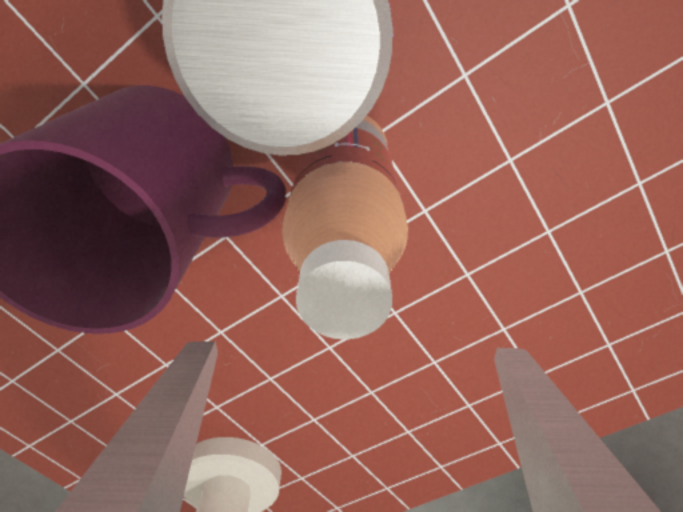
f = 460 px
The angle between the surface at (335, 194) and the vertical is 22°.
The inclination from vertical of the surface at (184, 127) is 0°.
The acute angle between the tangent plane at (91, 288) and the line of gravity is 0°.
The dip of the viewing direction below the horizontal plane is 59°.
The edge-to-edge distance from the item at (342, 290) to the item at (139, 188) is 0.4 cm.
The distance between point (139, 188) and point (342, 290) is 8.8 cm.
